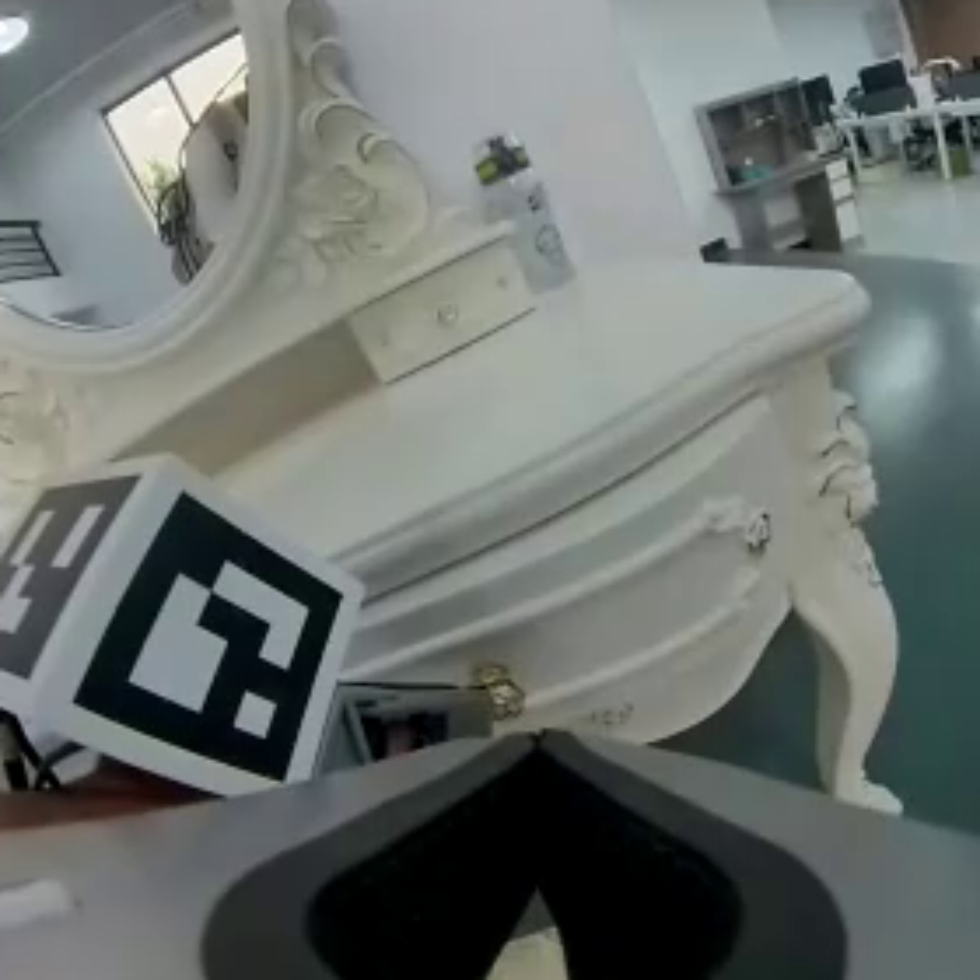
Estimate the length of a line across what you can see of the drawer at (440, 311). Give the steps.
Real size ≈ 16.2 cm
Opposite edges: (366, 349), (520, 272)
Apparent size = √((520 − 366)² + (349 − 272)²) = 172 px
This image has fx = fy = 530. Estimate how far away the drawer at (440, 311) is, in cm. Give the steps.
Depth = focal length × real size ÷ apparent size = 530 × 16.2 ÷ 172 = 49.9 cm
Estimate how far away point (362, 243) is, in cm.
52.6
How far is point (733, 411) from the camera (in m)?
0.272
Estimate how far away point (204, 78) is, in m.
2.781
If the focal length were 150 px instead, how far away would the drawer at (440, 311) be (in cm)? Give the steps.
Depth = focal length × real size ÷ apparent size = 150 × 16.2 ÷ 172 = 14.1 cm
